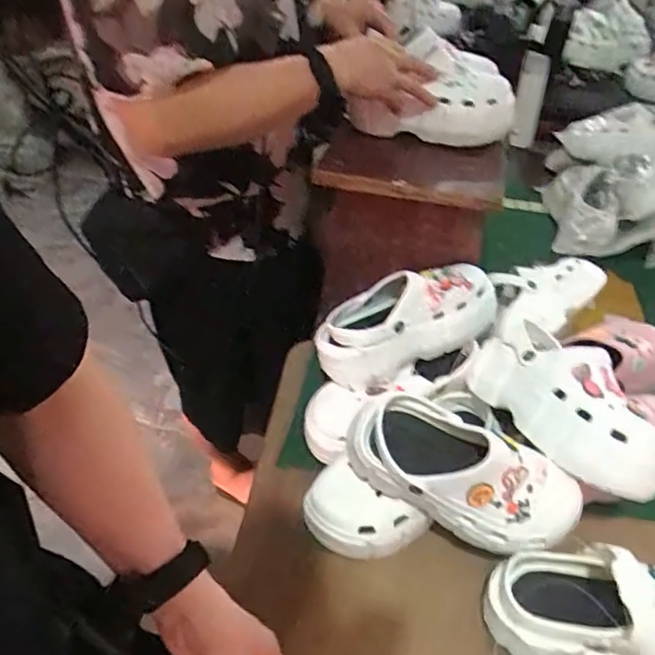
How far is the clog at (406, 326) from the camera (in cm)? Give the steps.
Edges: (318, 361), (491, 281)
True size ~ 25.3 cm
Size in pixels = sqrt((491 - 318)**2 + (361 - 281)**2) = 191 px
Focal length ~ 560 px
Depth = focal length * true size / size in pixels = 560 * 25.3 / 191 = 74.2 cm
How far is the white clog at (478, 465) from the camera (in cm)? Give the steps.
Edges: (352, 423), (571, 531)
True size ~ 25.2 cm
Size in pixels = sqrt((571 - 352)**2 + (531 - 423)**2) = 244 px
Depth = focal length * true size / size in pixels = 560 * 25.2 / 244 = 57.8 cm
